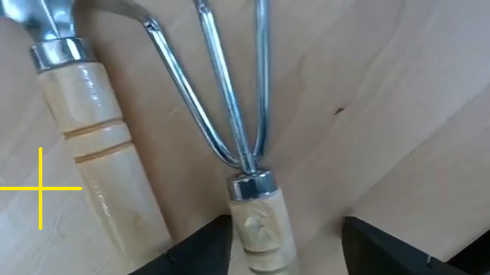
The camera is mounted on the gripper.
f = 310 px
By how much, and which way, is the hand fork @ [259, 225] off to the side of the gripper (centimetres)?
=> Left 0.9 centimetres
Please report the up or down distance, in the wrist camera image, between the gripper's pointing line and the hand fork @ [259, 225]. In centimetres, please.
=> Up 0.9 centimetres
